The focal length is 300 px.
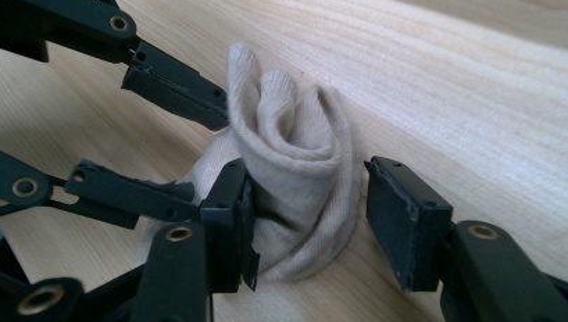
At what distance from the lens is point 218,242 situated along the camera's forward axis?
0.216 ft

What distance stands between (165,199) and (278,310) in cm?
5.6

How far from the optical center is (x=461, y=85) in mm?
113

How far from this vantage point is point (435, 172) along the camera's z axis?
0.350 feet

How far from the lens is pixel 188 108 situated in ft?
0.385

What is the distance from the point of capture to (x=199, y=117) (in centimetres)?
12.2

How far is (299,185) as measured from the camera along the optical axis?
75 millimetres

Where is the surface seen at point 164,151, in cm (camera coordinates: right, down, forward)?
(-5.8, -0.4, 14.8)

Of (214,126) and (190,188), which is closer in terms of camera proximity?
(190,188)

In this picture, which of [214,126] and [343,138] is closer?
[343,138]

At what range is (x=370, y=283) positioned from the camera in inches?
4.02

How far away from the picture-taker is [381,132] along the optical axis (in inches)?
4.61

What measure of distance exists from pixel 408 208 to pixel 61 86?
216 mm

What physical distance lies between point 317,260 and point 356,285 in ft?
0.059

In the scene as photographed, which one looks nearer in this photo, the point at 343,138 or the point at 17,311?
the point at 17,311

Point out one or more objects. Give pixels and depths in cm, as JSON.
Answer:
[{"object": "cloth", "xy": [297, 167], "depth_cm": 7.2}]

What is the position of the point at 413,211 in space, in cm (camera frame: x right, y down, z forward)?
(2.9, 1.1, 6.7)

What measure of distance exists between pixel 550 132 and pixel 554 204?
24 millimetres
